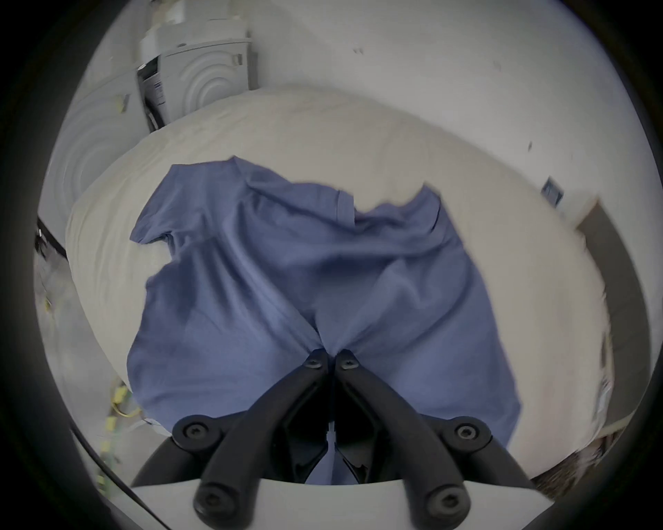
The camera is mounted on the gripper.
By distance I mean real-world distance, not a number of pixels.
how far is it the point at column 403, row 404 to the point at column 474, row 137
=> 1.159 m
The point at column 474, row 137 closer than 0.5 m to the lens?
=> No
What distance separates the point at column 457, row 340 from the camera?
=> 0.169 m
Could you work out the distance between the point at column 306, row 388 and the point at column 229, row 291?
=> 0.120 m
